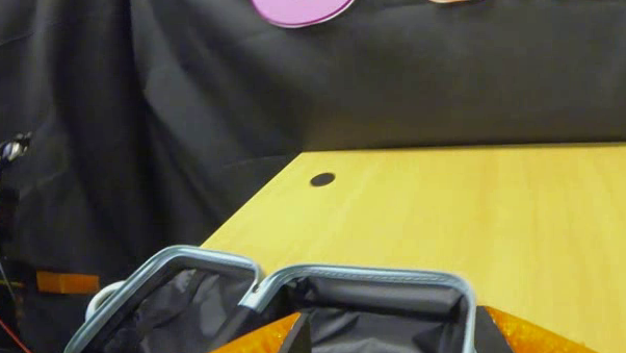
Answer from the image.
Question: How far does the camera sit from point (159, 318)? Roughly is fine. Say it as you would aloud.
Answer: thirty-nine centimetres

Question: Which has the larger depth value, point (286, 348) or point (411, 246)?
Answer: point (411, 246)

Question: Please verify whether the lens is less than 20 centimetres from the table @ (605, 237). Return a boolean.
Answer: false

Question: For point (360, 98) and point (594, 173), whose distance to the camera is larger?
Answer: point (360, 98)

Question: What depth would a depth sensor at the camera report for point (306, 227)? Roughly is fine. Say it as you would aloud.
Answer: fifty-four centimetres

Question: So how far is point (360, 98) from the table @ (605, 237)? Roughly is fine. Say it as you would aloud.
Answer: fifty-three centimetres

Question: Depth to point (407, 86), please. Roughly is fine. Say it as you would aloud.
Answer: sixty-one centimetres

